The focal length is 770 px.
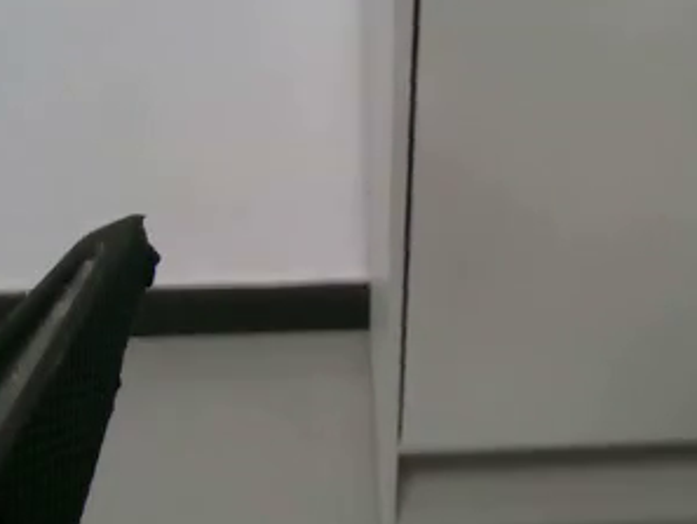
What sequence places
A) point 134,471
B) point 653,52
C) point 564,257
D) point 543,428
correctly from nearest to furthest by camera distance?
point 653,52 → point 564,257 → point 543,428 → point 134,471

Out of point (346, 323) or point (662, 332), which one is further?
point (346, 323)

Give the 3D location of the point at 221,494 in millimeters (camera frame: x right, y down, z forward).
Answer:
(-112, 203, 664)

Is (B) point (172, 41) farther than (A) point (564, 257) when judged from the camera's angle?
Yes

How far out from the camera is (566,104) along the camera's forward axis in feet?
1.205

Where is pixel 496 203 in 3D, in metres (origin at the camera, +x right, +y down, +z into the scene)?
(0.078, -0.031, 0.402)

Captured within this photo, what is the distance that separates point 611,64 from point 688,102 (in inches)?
1.95

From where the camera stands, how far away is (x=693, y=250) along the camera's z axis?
0.434m

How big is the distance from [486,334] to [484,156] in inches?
5.12

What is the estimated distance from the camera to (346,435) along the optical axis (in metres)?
0.707

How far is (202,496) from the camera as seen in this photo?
662 mm

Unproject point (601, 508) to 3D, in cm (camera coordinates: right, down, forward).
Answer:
(21.3, 20.9, 63.1)

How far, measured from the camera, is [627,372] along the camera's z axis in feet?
1.646

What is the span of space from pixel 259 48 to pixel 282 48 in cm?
1.9

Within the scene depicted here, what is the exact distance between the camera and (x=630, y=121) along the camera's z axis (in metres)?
0.375

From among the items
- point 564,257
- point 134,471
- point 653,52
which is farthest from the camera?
point 134,471

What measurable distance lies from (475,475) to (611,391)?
183mm

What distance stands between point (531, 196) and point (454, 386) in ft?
0.505

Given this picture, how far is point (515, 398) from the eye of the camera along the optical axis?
0.510m

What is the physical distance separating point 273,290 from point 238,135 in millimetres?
171

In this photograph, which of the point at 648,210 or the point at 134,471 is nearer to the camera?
the point at 648,210

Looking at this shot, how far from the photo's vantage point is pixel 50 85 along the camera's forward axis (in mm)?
628

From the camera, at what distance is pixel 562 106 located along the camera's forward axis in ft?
1.207
